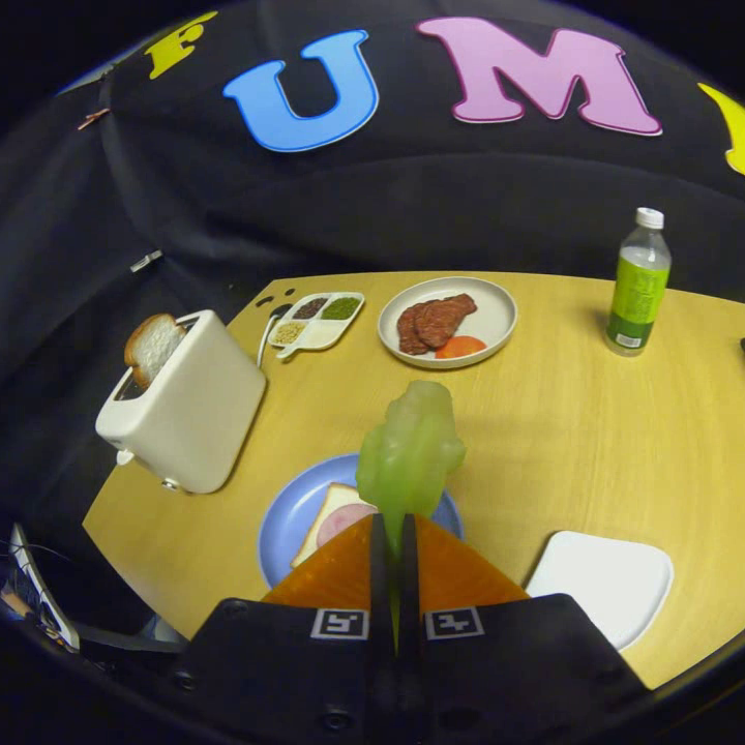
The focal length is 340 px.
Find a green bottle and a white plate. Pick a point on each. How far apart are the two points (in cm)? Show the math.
Green bottle: pixel (644, 251), depth ≈ 26.4 cm
White plate: pixel (487, 324), depth ≈ 48.4 cm
Difference across the image ≈ 14.2 cm
Depth difference = 48.4 - 26.4 = 22.0 cm
Distance = sqrt(difference across the image^2 + depth difference^2) = sqrt(14.2^2 + 22.0^2) = 26.2 cm
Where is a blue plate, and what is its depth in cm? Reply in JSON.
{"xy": [299, 500], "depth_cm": 31.7}
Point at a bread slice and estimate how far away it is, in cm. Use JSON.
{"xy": [156, 337], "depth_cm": 31.4}
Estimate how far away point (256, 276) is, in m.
0.84
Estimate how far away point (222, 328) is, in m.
0.40
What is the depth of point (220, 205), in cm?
64.5
